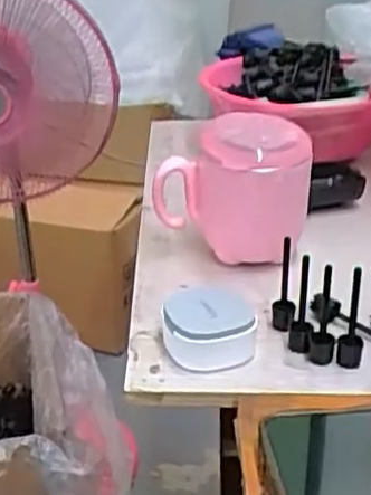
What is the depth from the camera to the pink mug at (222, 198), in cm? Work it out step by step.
Edges: (151, 188), (309, 188)
True span parallel to the image plane ≈ 11.4 cm
Span in the image = 309 - 151 = 158 px
Focal length ≈ 760 px
Depth = focal length * true span / span in the image = 760 * 11.4 / 158 = 54.8 cm
